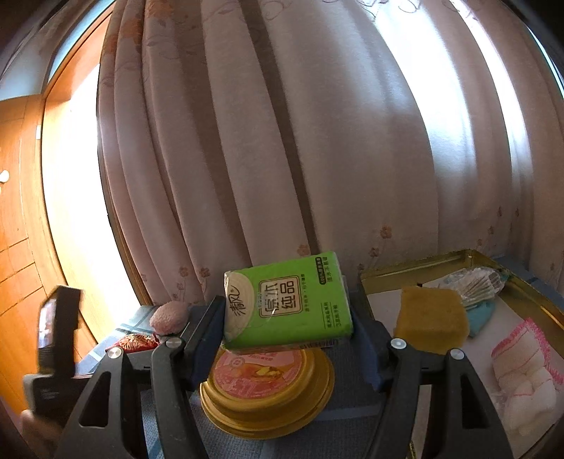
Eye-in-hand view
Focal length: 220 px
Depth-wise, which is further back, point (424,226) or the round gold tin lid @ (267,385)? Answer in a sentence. Point (424,226) is the farther one.
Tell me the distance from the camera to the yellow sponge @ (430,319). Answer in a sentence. I'd say 131 millimetres.
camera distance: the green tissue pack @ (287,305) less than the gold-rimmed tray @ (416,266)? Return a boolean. true
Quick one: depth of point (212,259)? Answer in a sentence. Point (212,259) sits about 337 millimetres away.
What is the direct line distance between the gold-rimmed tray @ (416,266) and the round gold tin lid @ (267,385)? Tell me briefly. Roughly 257 millimetres in a straight line.
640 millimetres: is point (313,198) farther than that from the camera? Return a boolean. false
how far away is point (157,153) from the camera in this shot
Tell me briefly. Approximately 300 millimetres.
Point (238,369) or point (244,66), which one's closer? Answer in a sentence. Point (238,369) is nearer the lens.
